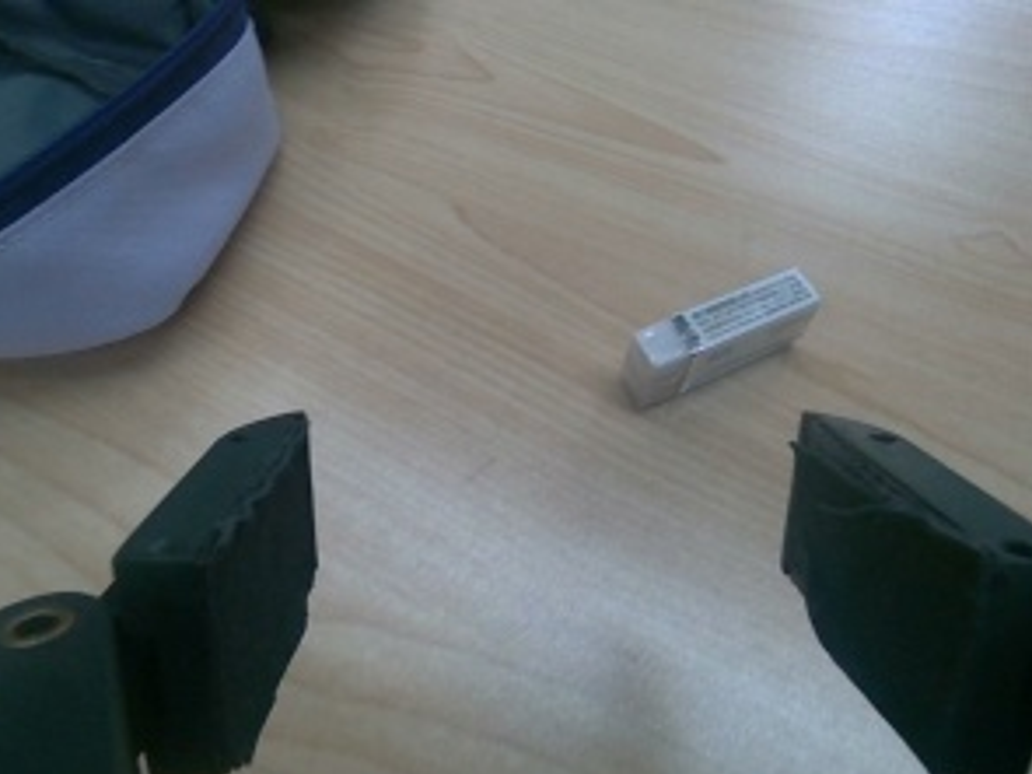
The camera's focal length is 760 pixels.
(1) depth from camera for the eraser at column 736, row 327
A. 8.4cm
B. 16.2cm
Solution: B.
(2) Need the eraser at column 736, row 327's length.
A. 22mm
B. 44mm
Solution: B.
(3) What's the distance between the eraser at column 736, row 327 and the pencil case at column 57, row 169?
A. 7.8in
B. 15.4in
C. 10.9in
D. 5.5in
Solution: D.
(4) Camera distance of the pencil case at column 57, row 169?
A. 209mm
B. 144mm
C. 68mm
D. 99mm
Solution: B.
